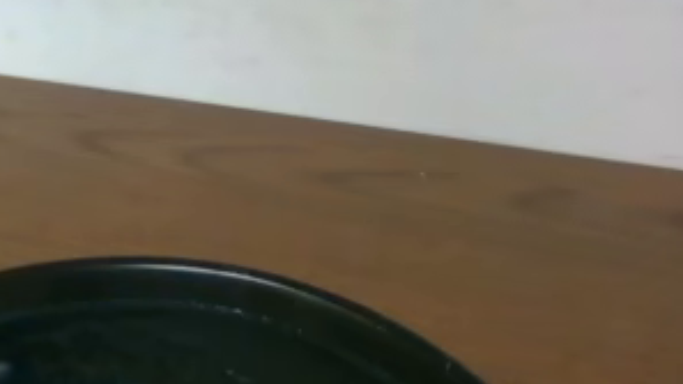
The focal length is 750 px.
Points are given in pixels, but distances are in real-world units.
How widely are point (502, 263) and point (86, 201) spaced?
0.27 meters

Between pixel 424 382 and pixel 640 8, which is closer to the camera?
pixel 424 382

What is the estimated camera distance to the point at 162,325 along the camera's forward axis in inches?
14.70

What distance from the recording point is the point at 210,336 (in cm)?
36.9

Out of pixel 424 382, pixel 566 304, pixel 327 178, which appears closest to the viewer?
pixel 424 382

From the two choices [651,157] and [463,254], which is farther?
[651,157]

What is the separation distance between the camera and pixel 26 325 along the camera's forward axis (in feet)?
1.18

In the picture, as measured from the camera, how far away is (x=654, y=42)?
0.57 m

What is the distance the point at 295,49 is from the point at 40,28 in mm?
241

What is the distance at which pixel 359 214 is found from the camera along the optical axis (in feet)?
1.66

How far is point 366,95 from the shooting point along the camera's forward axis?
61.9 centimetres

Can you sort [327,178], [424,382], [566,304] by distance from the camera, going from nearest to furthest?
1. [424,382]
2. [566,304]
3. [327,178]

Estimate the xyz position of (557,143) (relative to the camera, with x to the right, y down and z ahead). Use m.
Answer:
(0.157, -0.036, 0.611)

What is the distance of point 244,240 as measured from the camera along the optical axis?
46.3 centimetres

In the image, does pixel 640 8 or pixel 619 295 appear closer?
pixel 619 295

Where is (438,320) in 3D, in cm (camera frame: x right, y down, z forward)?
(4.8, 6.8, 41.2)

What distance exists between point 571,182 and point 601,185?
0.02 metres

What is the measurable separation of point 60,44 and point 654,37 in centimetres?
47.3

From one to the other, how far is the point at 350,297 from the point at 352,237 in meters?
0.06

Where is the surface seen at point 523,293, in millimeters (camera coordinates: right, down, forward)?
(97, 56, 442)

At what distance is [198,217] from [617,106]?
31.7 centimetres

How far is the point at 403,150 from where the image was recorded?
0.60 m

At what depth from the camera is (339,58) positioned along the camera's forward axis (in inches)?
24.02
